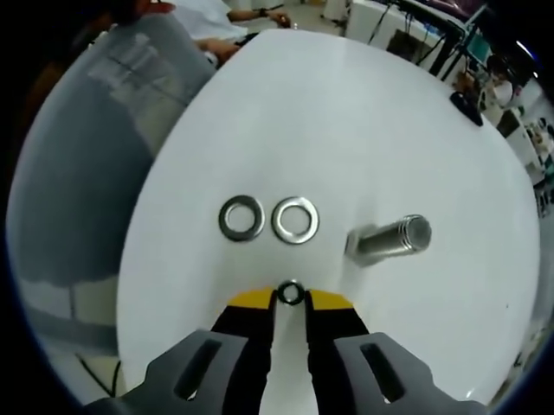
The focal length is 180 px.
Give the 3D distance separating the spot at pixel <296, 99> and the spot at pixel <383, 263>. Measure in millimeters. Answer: 179 millimetres
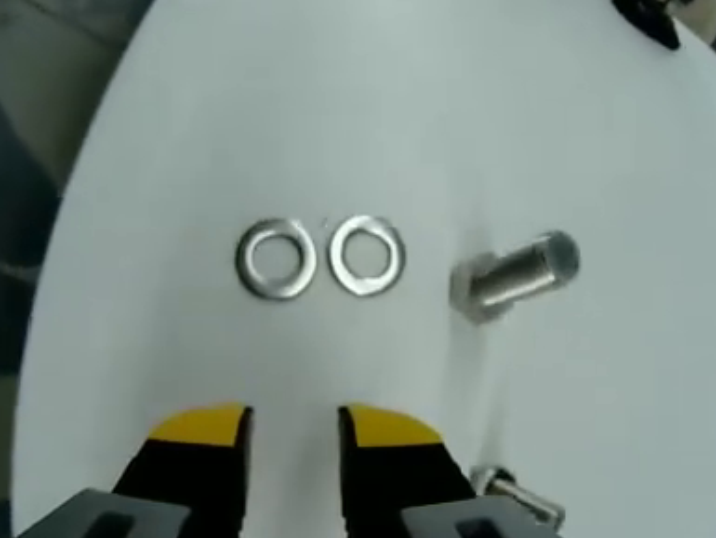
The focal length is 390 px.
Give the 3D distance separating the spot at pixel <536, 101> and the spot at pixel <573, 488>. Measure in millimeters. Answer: 230 millimetres
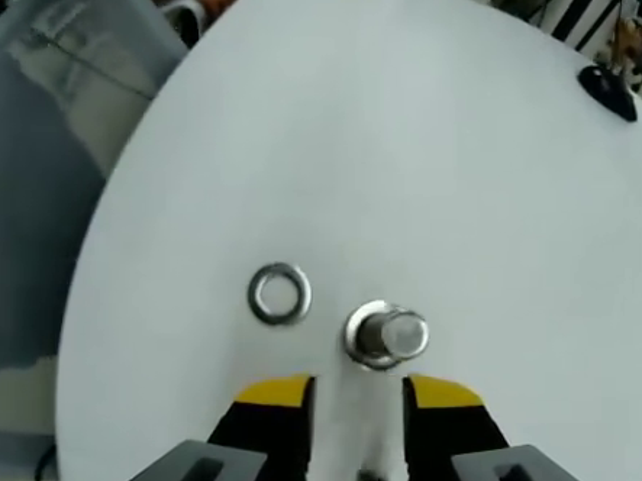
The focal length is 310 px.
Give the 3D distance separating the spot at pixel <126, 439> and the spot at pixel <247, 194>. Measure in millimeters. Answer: 184 millimetres
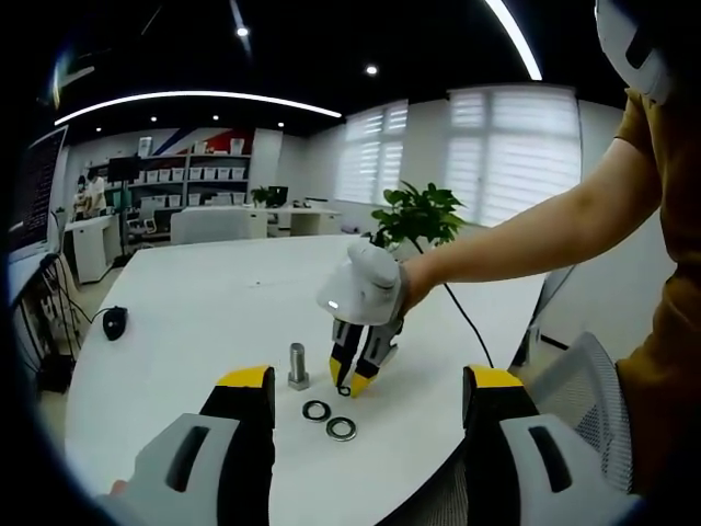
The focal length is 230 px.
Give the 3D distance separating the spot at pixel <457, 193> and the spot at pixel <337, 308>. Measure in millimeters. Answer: 2583 millimetres
